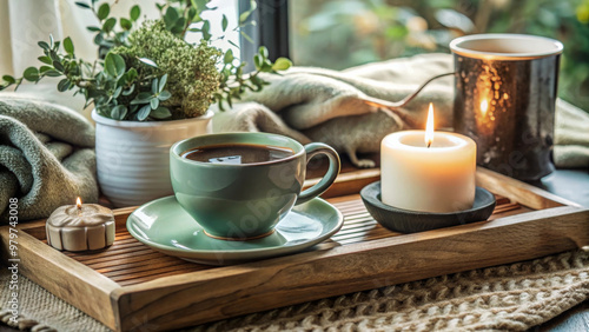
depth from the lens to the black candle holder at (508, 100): 891 millimetres
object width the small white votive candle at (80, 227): 47 millimetres
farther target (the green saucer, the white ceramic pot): the white ceramic pot
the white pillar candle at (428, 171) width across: 68 millimetres
